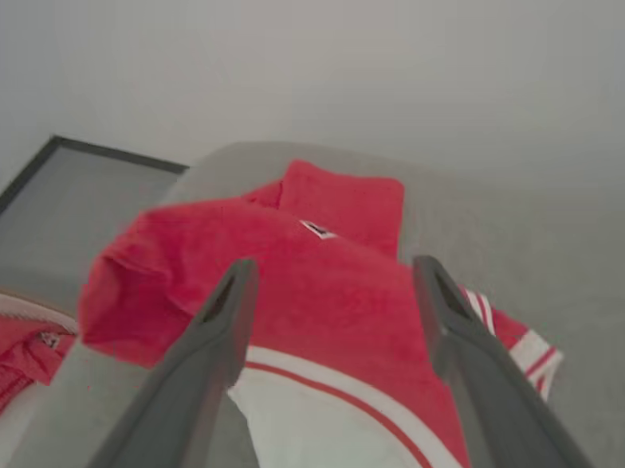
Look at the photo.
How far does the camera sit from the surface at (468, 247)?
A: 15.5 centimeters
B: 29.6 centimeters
B
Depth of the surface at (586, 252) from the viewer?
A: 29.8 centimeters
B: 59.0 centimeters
A
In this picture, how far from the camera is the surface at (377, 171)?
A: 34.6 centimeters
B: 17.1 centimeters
A
